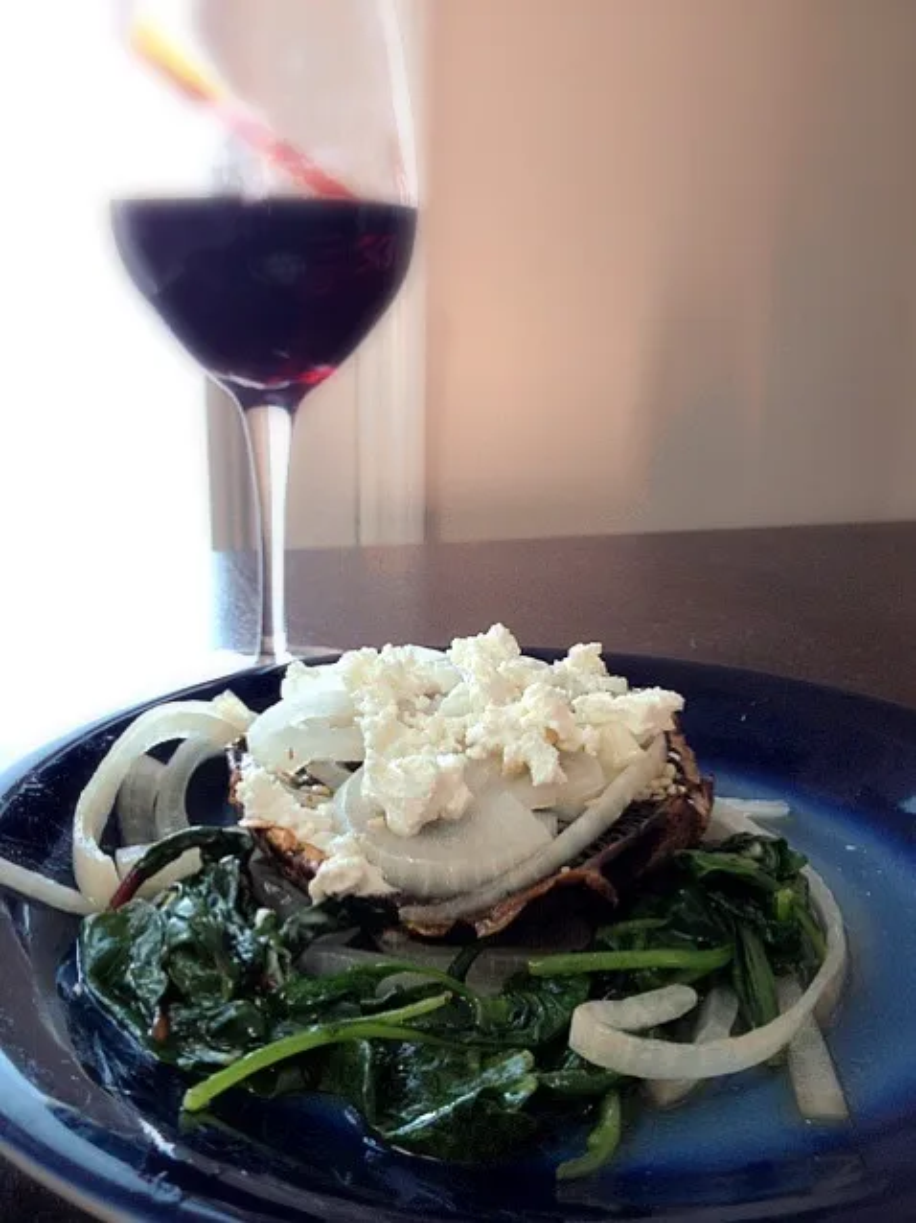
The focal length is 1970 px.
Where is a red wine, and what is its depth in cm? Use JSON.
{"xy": [267, 280], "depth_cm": 56.8}
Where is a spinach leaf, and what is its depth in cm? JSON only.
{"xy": [460, 1103], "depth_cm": 38.9}
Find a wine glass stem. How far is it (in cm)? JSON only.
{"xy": [271, 520], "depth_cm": 61.3}
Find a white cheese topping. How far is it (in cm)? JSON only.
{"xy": [449, 737], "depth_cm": 46.7}
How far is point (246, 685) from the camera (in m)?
0.567
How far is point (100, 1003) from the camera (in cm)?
42.5
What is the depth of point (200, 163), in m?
0.556
